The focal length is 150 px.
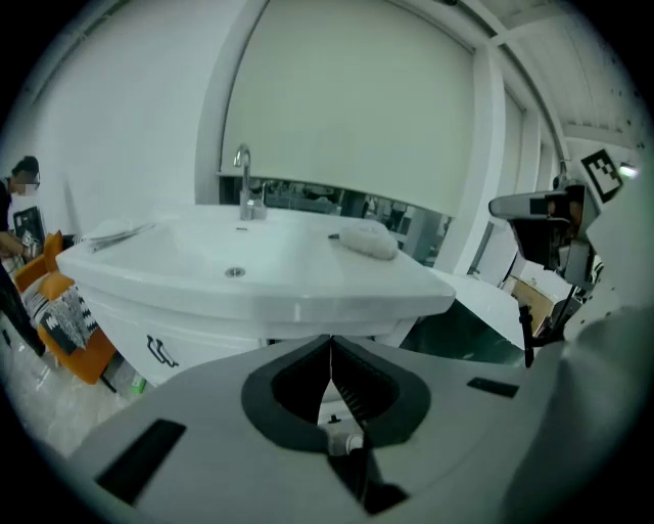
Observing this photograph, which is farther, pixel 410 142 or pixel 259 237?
pixel 410 142

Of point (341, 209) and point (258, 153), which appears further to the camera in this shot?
point (341, 209)

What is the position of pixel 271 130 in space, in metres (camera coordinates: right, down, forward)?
(-0.271, -0.616, 0.579)

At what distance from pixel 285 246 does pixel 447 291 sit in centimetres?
45.9

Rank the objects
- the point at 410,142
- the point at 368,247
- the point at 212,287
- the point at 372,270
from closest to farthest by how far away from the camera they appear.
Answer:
the point at 212,287
the point at 372,270
the point at 368,247
the point at 410,142

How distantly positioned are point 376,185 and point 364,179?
0.263ft

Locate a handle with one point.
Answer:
[158,351]

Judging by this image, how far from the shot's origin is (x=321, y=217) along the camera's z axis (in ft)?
2.062

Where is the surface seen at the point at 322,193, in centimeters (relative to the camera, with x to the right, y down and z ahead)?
(-5.6, -62.0, 137.2)

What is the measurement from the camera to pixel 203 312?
17.3cm

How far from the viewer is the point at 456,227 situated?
3.153ft

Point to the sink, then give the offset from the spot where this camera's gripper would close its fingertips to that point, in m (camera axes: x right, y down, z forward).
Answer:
(257, 271), offset (-0.243, -0.016, 0.369)

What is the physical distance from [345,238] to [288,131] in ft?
2.033

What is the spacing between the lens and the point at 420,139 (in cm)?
68.3

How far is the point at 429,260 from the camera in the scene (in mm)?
1488

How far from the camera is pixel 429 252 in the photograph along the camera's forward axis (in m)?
1.440

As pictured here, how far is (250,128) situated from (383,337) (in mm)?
981

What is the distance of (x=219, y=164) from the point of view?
60.8 centimetres

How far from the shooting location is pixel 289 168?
67.8 cm
